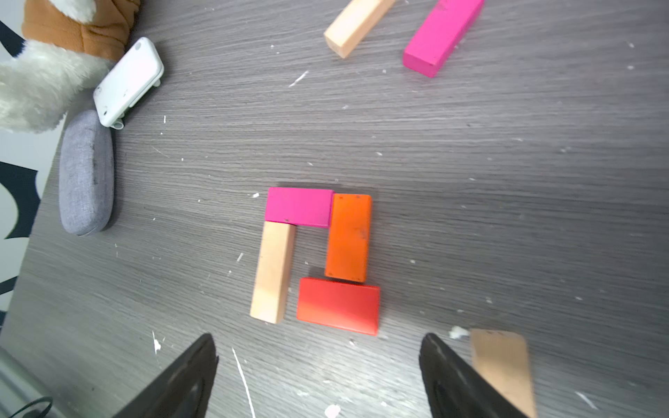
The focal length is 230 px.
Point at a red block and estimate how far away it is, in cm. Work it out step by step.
Pixel: (333, 303)
Edge pixels: (298, 300), (378, 311)
Apparent span = √((378 − 298)² + (311 − 300)²) = 81 px
Physical span ≈ 6.0 cm
Depth = focal length × physical span / apparent span = 230 × 6.0 / 81 = 17.0 cm
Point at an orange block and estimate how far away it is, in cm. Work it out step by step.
Pixel: (351, 206)
Edge pixels: (329, 235), (368, 239)
Apparent span = √((368 − 329)² + (239 − 235)²) = 39 px
Physical span ≈ 3.0 cm
Depth = focal length × physical span / apparent span = 230 × 3.0 / 39 = 17.7 cm
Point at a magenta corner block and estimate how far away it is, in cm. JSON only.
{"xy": [298, 206], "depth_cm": 19.3}
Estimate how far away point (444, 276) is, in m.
0.16
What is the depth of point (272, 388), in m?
0.19
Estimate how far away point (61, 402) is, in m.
0.28
